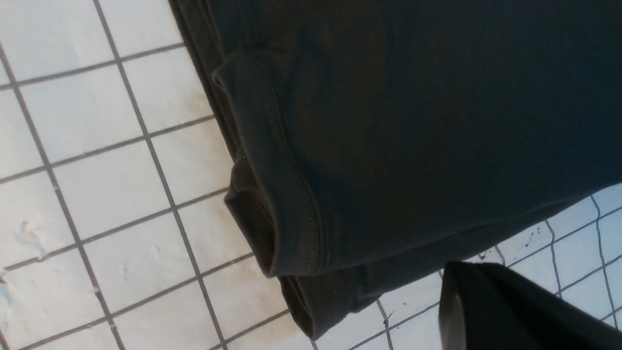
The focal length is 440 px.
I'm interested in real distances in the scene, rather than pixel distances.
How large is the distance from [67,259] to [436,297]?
0.724 feet

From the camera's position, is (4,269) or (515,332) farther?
(4,269)

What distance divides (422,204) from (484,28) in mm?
114

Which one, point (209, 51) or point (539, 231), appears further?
point (539, 231)

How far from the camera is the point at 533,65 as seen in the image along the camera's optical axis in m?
0.27

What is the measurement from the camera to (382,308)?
280 mm

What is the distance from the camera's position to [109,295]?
0.23m

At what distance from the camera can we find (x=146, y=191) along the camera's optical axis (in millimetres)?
229

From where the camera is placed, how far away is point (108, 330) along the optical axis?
0.23 meters

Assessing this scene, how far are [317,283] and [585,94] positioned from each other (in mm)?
211

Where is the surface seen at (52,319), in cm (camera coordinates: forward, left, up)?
(21.6, 12.8, -6.8)

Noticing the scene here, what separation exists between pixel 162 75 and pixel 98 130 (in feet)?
0.14

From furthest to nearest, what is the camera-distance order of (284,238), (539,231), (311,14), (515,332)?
(539,231) > (311,14) > (284,238) > (515,332)

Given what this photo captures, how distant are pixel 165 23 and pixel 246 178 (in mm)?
90

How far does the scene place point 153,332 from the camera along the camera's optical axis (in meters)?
0.23

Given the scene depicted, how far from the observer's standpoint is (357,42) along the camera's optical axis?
23.4cm

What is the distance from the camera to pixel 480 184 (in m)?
0.24

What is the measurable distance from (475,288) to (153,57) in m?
0.19

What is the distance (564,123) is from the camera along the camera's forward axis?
0.900 feet

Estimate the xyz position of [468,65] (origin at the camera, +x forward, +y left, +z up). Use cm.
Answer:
(25.5, -9.0, 6.6)

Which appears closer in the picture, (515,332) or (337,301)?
(515,332)

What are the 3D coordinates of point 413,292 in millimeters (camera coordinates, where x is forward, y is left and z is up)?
(287, -65, -73)

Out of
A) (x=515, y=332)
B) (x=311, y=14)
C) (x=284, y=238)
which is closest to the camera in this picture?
(x=515, y=332)
